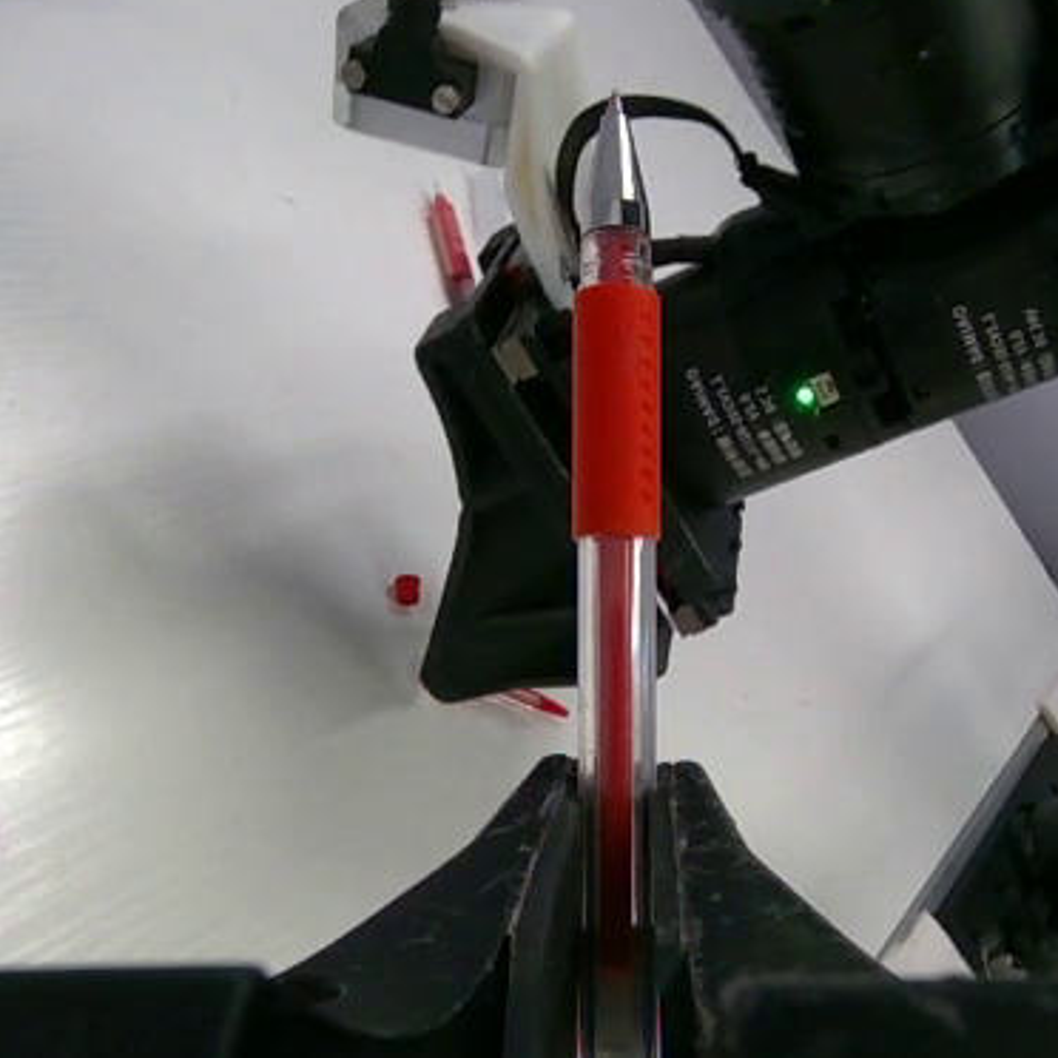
Physically, the red grip near <615, 314> is about 1.1 inches in length.
